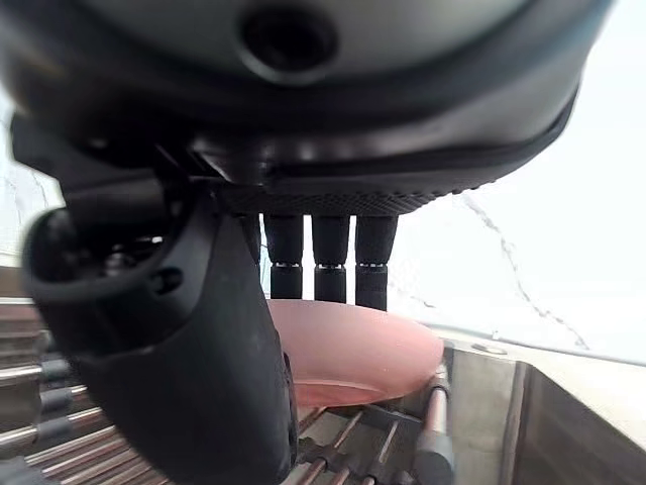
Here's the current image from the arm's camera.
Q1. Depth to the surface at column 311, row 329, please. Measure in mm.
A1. 121 millimeters

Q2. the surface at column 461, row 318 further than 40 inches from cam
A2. no

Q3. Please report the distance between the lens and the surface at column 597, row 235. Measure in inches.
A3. 14.1 inches

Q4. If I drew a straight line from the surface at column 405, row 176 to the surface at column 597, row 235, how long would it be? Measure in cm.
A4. 42.4 centimeters

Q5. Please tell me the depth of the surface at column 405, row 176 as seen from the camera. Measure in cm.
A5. 6.3 centimeters

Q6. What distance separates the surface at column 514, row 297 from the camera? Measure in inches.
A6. 15.4 inches

